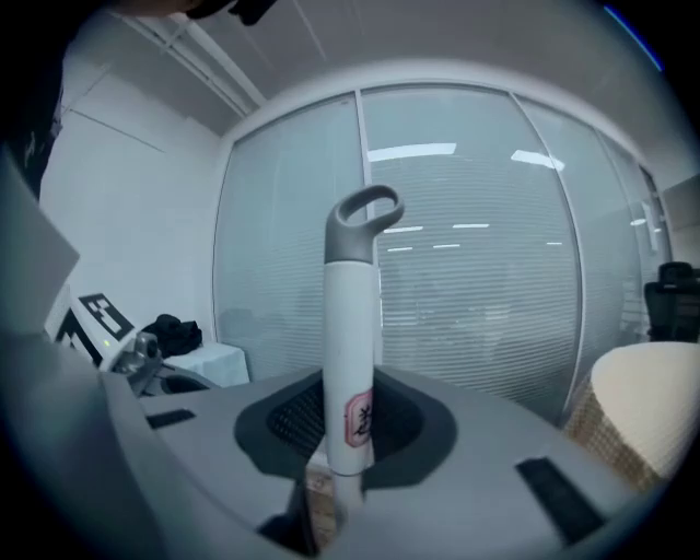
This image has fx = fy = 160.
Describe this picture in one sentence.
A wide-angle view from a gripper shows a white cylindrical object with a grey looped top in front of it, in a room with frosted, striped glass panels.
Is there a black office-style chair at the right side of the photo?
Yes, a black chair is partly visible at the right side.
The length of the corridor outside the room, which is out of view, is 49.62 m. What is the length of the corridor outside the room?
The corridor outside the room is 49.62 m long.
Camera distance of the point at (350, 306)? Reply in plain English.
About 7.7 cm.
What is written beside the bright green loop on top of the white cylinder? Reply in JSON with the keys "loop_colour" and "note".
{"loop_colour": "grey", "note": "The loop on top of the white cylinder is grey, not bright green, and no writing is visible beside it."}
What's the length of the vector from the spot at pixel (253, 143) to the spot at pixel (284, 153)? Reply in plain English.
I'd say 42.5 cm.
